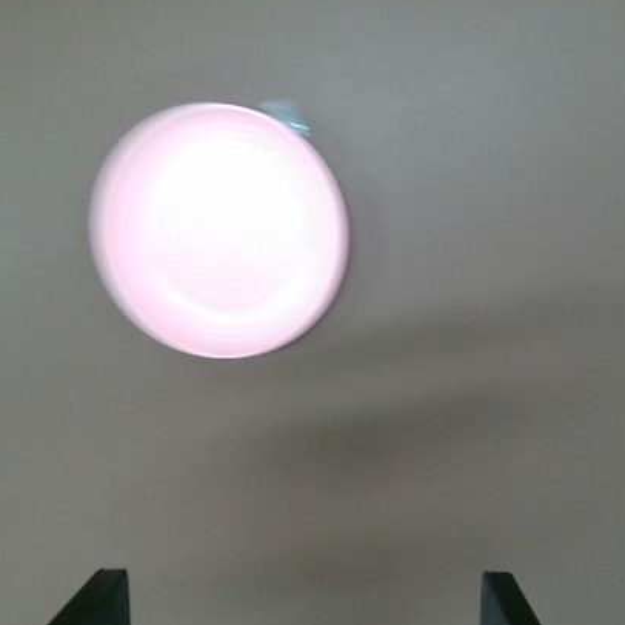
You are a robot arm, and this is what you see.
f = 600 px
Is the pink plate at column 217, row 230 on the gripper's right or left side?
=> left
in gripper-cam coordinates, is the pink plate an up move or a down move?
=> up
Tell me whether the jaws would still fall short of the pink plate once pushed 0.16 m along their axis. Return a boolean.
=> true
